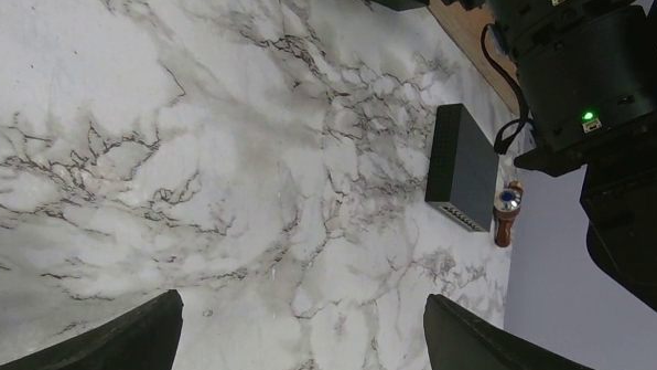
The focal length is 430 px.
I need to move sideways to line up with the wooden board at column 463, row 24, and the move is 15.3 cm to the right.
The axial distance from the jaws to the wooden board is 37.6 cm.
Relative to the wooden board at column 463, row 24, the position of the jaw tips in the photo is lower.
